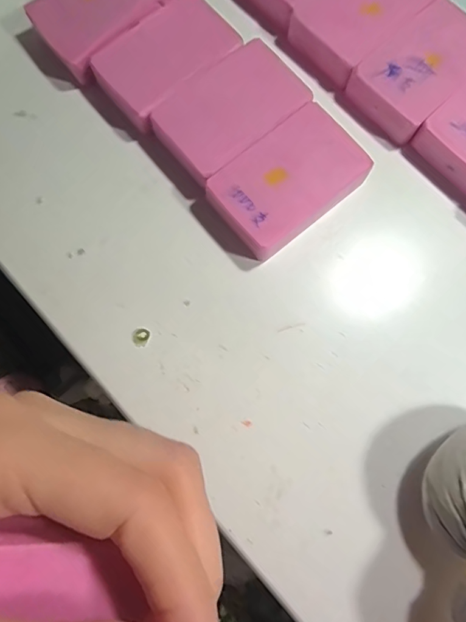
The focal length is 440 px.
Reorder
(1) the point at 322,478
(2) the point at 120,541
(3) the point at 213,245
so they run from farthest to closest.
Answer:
(3) the point at 213,245, (1) the point at 322,478, (2) the point at 120,541

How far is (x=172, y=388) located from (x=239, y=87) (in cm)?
14.9

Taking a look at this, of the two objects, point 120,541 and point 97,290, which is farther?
point 97,290

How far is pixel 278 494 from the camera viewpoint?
0.19m

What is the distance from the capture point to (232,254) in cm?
21.7

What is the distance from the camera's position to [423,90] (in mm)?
217

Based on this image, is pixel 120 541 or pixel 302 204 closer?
pixel 120 541

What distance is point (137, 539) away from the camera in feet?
0.31

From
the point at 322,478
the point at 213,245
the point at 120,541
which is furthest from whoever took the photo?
the point at 213,245

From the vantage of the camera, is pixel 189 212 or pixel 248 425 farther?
pixel 189 212

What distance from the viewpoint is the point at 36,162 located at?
0.747 feet

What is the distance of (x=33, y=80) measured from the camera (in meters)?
0.24

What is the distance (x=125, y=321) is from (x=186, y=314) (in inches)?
1.14

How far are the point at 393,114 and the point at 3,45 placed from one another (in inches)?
8.21

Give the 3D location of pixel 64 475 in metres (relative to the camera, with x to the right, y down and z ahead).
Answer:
(-0.037, 0.036, 0.097)

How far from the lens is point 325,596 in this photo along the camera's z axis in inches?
7.32

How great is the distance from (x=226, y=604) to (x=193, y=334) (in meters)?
0.14

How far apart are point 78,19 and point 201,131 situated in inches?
3.33

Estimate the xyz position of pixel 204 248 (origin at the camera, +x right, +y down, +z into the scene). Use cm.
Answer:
(-1.4, -3.1, 21.8)

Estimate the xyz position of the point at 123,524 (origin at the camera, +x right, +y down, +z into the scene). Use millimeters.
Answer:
(-23, 45, 93)

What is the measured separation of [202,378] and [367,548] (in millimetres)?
101

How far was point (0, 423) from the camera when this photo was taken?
98 mm

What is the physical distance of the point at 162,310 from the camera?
0.689 ft
